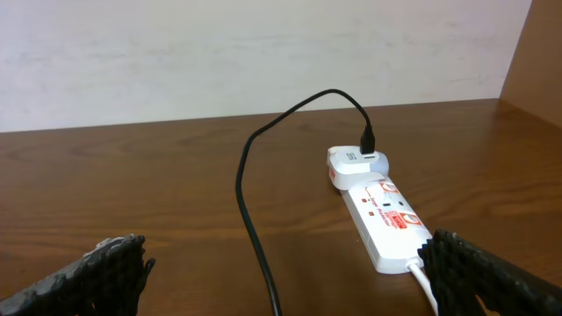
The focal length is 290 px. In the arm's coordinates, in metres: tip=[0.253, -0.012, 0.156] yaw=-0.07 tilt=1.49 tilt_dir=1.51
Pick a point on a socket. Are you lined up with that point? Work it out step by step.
Socket: at (382, 215)
Where the gripper would land if it went straight down: below the picture
Offset right in the picture ~ 0.102 m
Offset up in the picture ~ 0.172 m
Picture right, in the arm's axes = (cos(yaw), sin(yaw)) = (cos(-0.07), sin(-0.07)) = (0.998, -0.070)
Picture up, in the arm's axes = (-sin(yaw), cos(yaw)) = (0.070, 0.998)
Move = offset right * picture right + offset up * picture up = 0.102 * (0.998, -0.070) + 0.172 * (0.070, 0.998) = (0.114, 0.165) m
New position = tip + move = (0.253, -0.012) + (0.114, 0.165) = (0.367, 0.153) m
Length of the move = sqrt(0.114**2 + 0.165**2) = 0.201 m
Lined up (within 0.02 m)? 0.201 >= 0.02, so no
